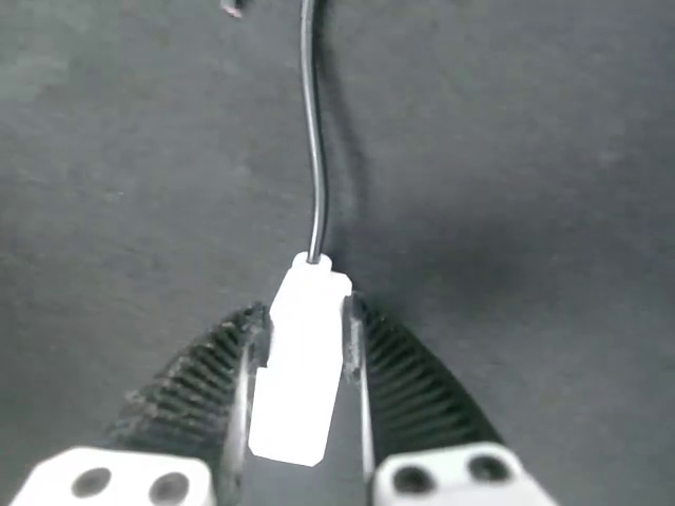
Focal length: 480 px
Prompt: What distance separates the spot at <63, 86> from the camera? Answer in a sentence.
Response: It's 12.8 cm away.

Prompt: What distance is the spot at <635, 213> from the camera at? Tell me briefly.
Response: About 13.3 cm.

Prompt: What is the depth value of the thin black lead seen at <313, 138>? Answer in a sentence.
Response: The camera is 12.4 cm from the thin black lead seen at <313, 138>.

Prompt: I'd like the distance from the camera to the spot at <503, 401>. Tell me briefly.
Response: Close to 16.6 cm.

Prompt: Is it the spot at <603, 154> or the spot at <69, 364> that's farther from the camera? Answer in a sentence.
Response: The spot at <69, 364> is more distant.

